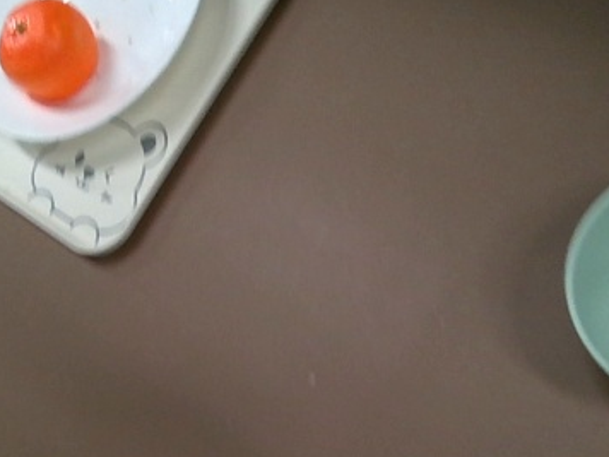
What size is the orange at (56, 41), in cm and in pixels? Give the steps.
Physical size ~ 7.4 cm
Edge pixels: (15, 83), (83, 15)
Apparent size = sqrt((83 - 15)**2 + (83 - 15)**2) = 96 px
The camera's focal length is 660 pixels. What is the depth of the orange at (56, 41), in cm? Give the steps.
Depth = focal length * physical size / apparent size = 660 * 7.4 / 96 = 50.9 cm
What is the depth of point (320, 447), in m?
0.391
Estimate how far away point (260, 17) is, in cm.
48.3
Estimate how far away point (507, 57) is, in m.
0.405
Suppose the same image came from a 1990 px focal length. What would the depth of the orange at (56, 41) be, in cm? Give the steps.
Depth = focal length * physical size / apparent size = 1990 * 7.4 / 96 = 153.4 cm
